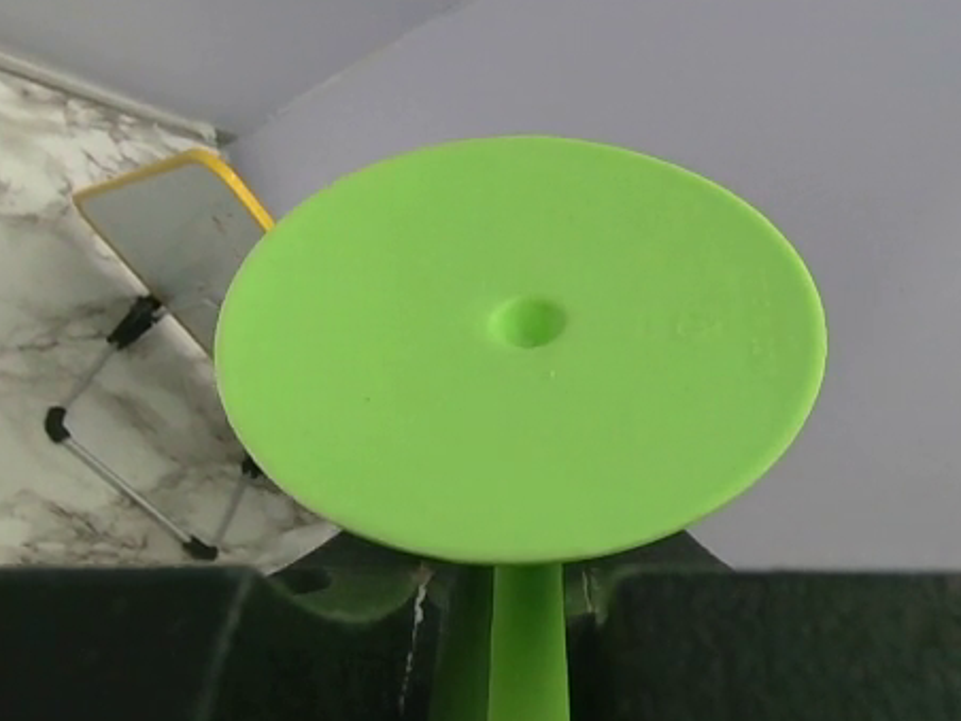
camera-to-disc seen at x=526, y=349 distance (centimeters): 10
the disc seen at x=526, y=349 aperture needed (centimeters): 7
